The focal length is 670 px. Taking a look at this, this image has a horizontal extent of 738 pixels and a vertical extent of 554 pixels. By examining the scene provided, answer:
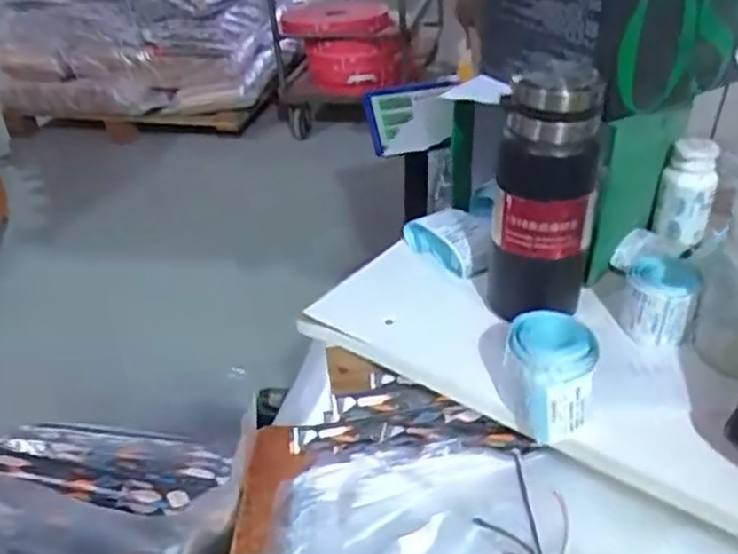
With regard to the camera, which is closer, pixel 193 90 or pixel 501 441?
pixel 501 441

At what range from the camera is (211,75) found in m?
2.403

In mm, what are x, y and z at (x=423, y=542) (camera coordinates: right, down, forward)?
(40, 194, 489)

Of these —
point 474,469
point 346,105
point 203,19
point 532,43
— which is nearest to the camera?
point 474,469

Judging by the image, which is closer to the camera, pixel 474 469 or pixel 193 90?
pixel 474 469

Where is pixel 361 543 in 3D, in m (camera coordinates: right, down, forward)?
(-0.006, 0.201, 0.503)

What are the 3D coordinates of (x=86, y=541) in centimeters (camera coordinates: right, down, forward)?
(-22.9, 21.4, 54.2)

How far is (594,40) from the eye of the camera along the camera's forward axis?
530 mm

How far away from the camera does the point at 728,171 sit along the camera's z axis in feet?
2.031

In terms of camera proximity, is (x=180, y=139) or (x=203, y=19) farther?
(x=180, y=139)

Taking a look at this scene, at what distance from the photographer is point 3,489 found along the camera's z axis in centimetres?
56.2

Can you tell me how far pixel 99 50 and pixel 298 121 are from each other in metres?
0.731

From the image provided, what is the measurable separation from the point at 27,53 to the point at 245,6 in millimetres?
855

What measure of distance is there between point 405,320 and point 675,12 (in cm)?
38.7

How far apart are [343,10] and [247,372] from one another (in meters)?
1.307

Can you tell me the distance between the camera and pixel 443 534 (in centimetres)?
49.2

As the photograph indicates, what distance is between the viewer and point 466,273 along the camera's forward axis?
25.75 inches

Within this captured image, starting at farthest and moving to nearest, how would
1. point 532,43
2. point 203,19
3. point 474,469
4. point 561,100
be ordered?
1. point 203,19
2. point 532,43
3. point 474,469
4. point 561,100

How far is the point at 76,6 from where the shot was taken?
7.311 feet

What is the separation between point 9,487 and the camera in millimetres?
563

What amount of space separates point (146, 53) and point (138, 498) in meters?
2.106

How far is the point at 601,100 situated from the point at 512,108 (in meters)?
0.064

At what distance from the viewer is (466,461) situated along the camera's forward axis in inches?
21.62
